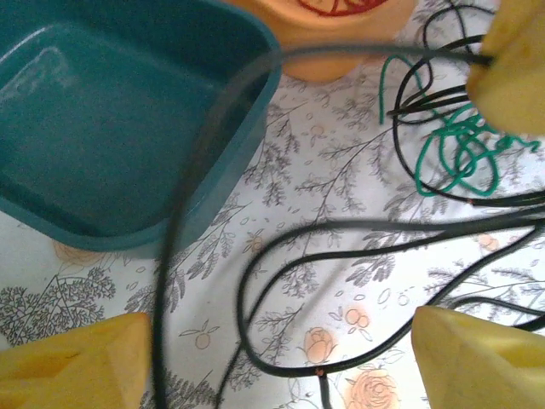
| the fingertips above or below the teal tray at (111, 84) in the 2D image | below |
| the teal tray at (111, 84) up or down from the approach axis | up |
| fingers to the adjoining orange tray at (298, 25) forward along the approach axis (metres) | 0.158 |
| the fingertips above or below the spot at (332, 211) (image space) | below |
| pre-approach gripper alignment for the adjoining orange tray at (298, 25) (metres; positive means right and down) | 0.012, -0.082 |
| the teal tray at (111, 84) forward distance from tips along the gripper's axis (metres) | 0.201 |
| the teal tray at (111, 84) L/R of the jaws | left |
